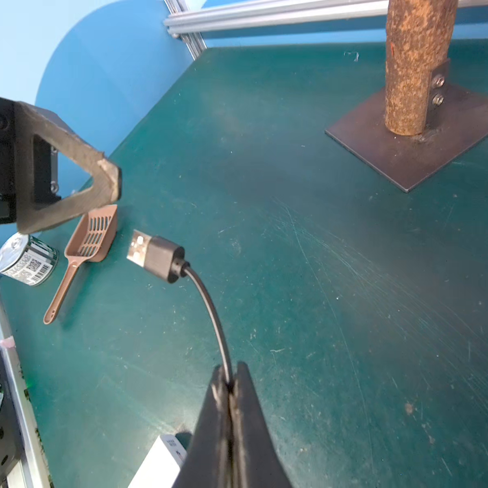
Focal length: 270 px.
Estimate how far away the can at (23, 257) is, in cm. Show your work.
True size: about 9.9 cm
Opposite edges: (0, 248), (52, 269)
Size in the image = sqrt((52 - 0)^2 + (269 - 248)^2) = 56 px
Depth = focal length * true size / size in the image = 270 * 9.9 / 56 = 47.7 cm
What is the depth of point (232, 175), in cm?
43.6
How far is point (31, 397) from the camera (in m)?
0.381
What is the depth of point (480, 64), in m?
0.344
